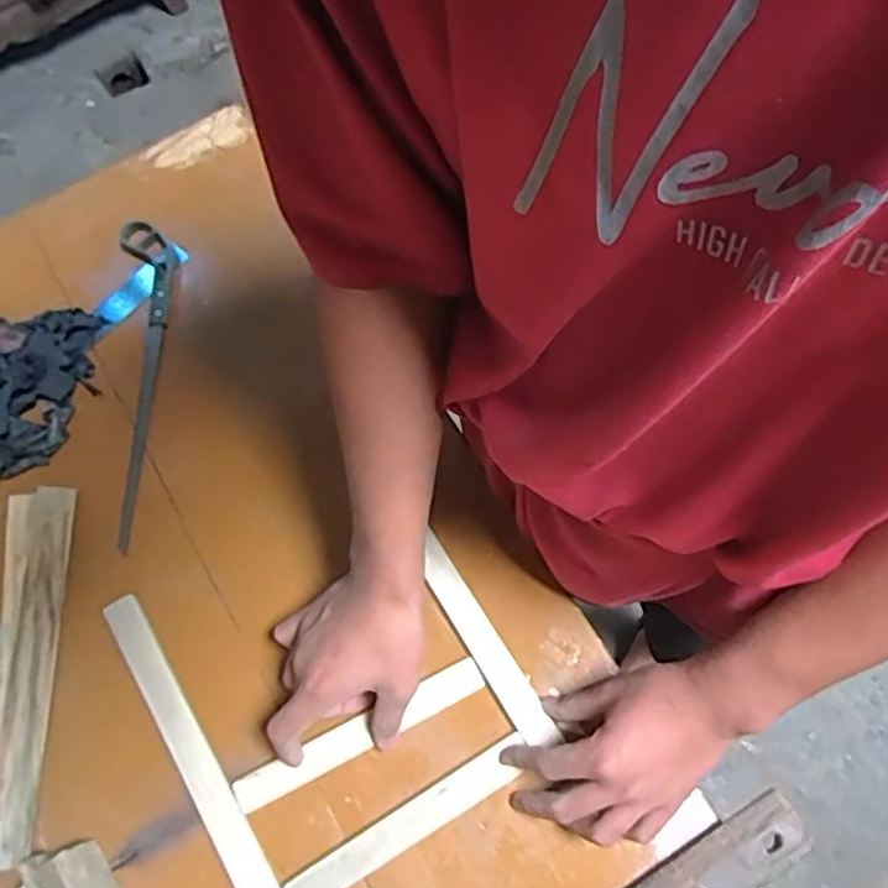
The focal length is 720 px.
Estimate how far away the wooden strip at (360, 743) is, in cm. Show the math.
Opposite edges: (236, 802), (479, 671)
Physical size ≈ 21.6 cm
Size in pixels = √((479 − 236)² + (802 − 671)²) = 276 px
Depth = focal length × physical size / size in pixels = 720 × 21.6 / 276 = 56.3 cm
